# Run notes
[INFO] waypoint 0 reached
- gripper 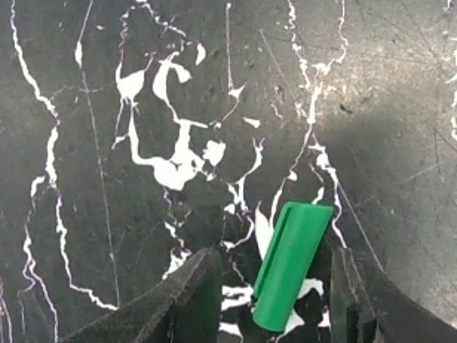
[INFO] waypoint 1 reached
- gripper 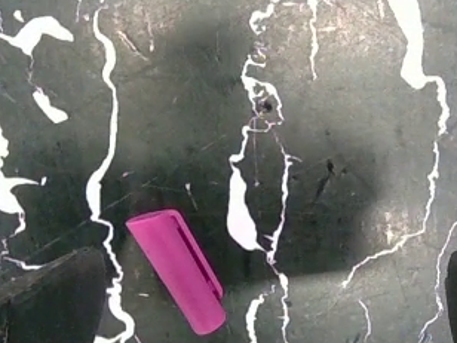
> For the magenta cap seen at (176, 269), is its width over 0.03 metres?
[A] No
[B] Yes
A
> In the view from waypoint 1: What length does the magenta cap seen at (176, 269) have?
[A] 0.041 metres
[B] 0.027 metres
A
